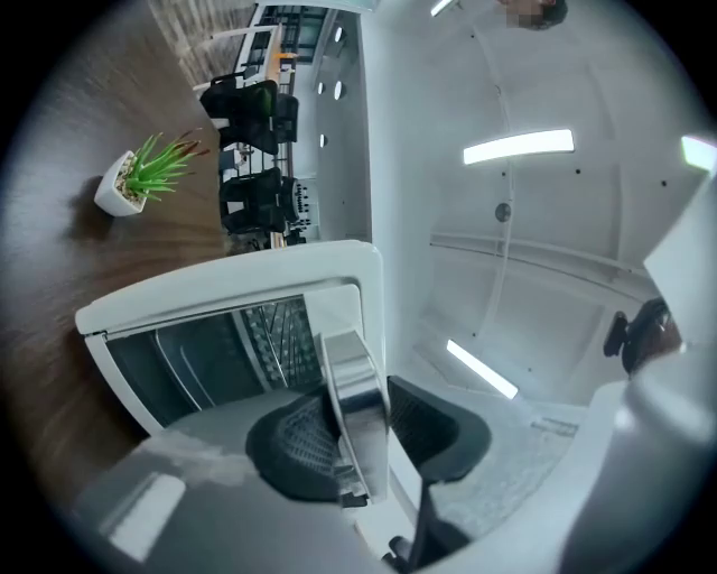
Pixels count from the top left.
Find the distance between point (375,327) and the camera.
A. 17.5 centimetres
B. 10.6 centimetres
B
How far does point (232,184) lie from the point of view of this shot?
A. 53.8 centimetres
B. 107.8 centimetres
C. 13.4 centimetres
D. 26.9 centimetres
B
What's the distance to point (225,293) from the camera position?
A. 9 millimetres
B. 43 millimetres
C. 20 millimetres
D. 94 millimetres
D
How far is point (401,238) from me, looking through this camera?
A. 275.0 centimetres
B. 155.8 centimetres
A
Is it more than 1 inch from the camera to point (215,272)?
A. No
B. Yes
B
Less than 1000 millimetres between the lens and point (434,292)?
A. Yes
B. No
B
